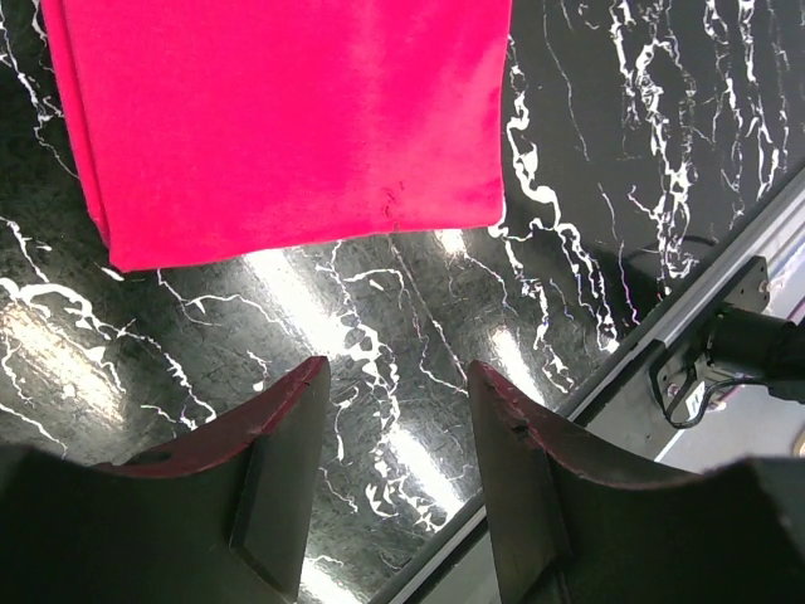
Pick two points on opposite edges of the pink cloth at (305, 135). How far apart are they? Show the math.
Real size ~ 21.9 cm
Edges: (69, 135), (499, 135)
Apparent size = 499 - 69 = 430 px
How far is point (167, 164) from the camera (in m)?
0.208
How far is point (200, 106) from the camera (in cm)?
20.7
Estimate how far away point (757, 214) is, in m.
0.517
